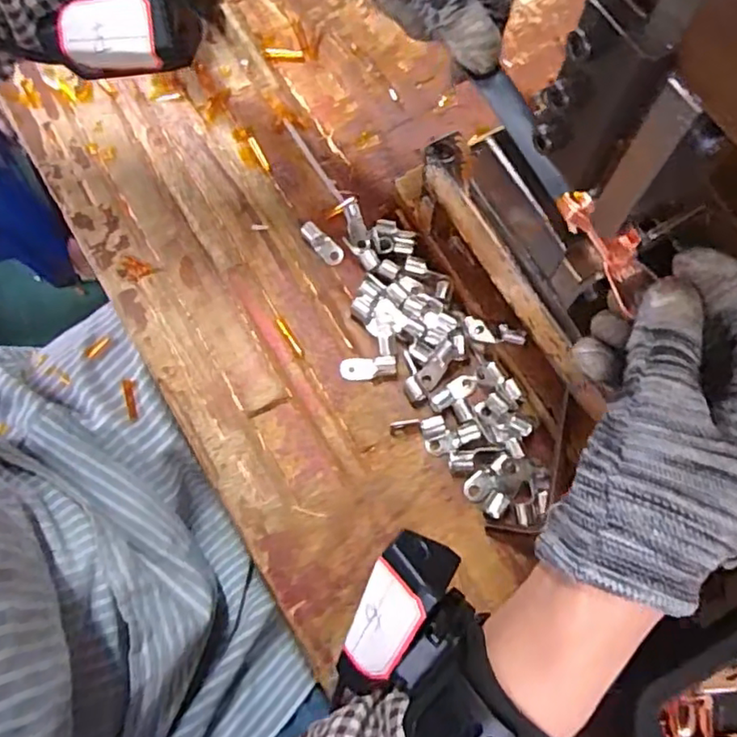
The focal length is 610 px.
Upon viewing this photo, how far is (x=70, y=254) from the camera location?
1.127 m

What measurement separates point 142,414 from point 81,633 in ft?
0.527

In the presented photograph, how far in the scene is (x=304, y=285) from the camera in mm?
387

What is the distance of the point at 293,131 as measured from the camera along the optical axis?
423 mm

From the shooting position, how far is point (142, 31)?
27.5cm

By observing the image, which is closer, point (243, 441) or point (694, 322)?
point (694, 322)

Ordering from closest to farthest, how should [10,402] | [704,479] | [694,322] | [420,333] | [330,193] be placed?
1. [704,479]
2. [694,322]
3. [420,333]
4. [330,193]
5. [10,402]

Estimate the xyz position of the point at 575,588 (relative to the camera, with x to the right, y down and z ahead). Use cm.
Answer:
(6.8, 7.3, 20.2)

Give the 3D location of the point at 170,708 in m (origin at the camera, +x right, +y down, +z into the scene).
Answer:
(-0.134, 0.230, 0.413)

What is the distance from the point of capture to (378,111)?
0.429 metres

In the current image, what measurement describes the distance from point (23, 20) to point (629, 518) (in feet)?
1.119

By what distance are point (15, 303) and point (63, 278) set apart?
9.9 cm

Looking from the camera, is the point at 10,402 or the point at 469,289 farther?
the point at 10,402

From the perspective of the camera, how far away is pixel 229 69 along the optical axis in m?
0.441

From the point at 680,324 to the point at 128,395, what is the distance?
39.8 cm

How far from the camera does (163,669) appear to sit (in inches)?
15.63

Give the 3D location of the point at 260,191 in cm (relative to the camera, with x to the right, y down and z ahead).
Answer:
(-7.3, -11.9, 41.1)

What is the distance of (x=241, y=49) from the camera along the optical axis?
0.452m

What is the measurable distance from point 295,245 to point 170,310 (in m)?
0.089

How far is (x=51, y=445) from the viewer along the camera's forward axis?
0.455m

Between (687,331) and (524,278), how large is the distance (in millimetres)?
95

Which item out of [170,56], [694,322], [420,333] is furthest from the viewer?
[420,333]
